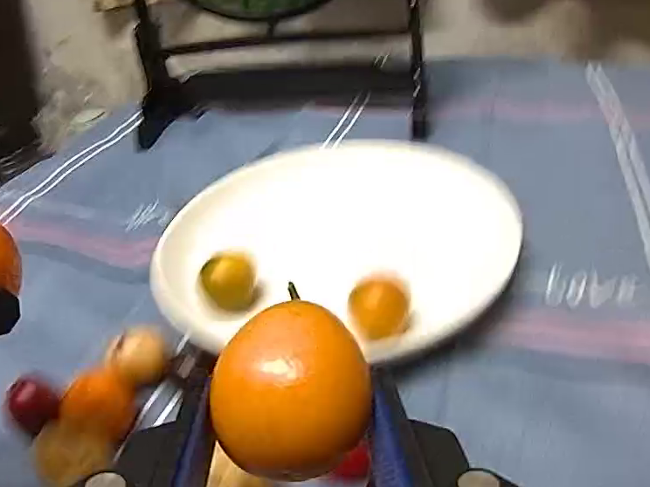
grip width for the mottled tan fruit @ (x=225, y=279): 0.04m
the mottled tan fruit @ (x=225, y=279) depth value: 0.34m
